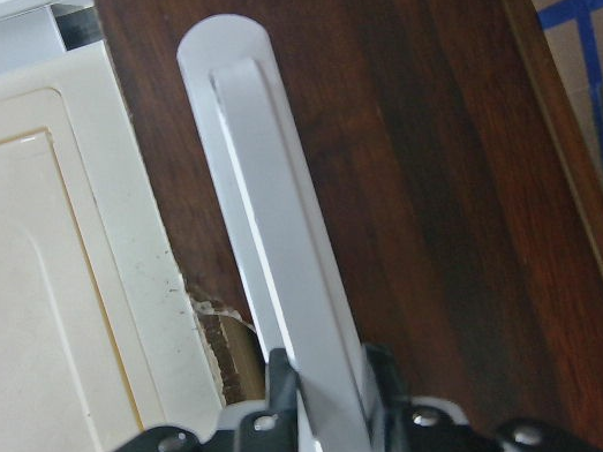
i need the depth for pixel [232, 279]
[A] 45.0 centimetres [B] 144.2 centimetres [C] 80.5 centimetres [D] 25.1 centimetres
[D] 25.1 centimetres
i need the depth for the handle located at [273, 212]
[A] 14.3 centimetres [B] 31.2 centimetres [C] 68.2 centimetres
[A] 14.3 centimetres
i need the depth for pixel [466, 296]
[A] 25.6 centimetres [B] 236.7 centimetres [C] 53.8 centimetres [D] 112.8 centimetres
[A] 25.6 centimetres
